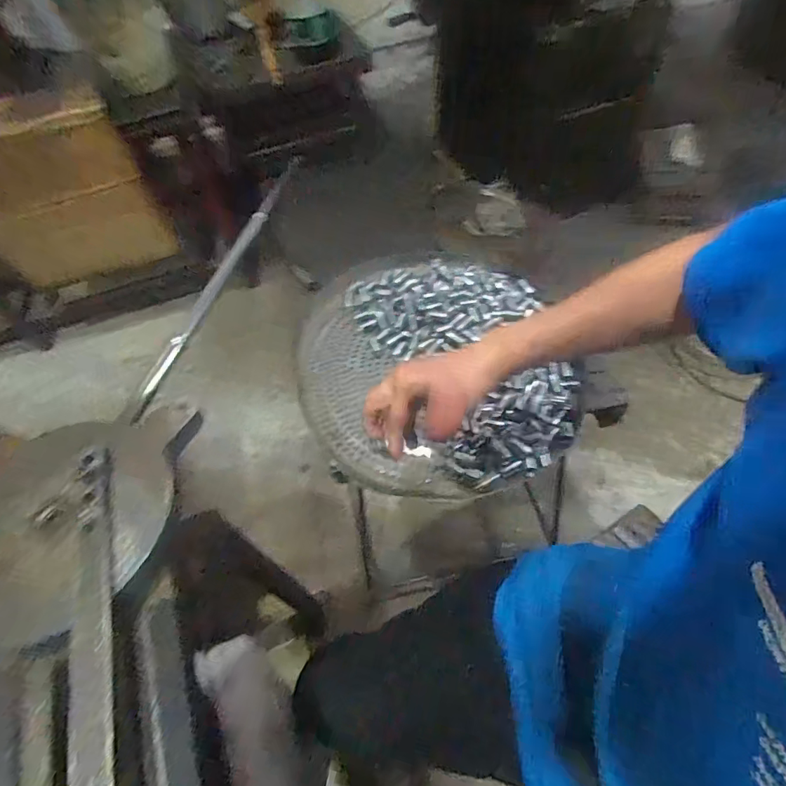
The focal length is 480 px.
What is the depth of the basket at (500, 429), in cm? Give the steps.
Edge pixels: (297, 373), (584, 373)
Actual size ≈ 39.2 cm
Size in the image = 584 − 297 = 287 px
Distance from the camera = focal length × actual size ÷ size in the image = 480 × 39.2 ÷ 287 = 65.6 cm
